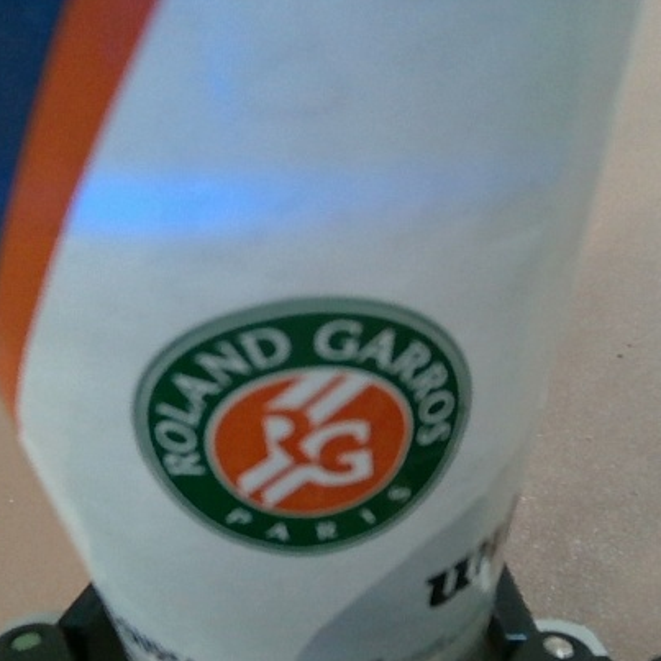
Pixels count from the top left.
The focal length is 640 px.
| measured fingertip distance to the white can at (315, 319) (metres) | 0.125 |
